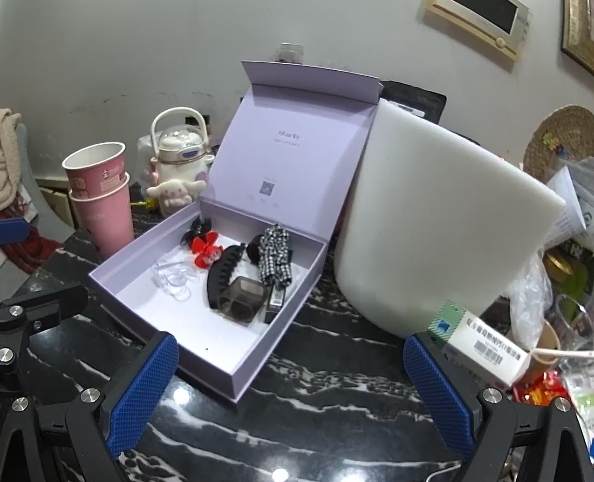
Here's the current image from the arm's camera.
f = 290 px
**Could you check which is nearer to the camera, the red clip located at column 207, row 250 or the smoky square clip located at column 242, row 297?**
The smoky square clip, it seems.

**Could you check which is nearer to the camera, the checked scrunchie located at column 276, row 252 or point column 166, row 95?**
The checked scrunchie located at column 276, row 252, it seems.

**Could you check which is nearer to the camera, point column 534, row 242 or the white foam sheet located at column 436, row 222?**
Point column 534, row 242, it seems.

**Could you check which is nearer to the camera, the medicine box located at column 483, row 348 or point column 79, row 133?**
The medicine box located at column 483, row 348, it seems.

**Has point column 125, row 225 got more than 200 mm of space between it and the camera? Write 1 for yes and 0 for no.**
1

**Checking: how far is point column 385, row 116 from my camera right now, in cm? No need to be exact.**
Approximately 30 cm.

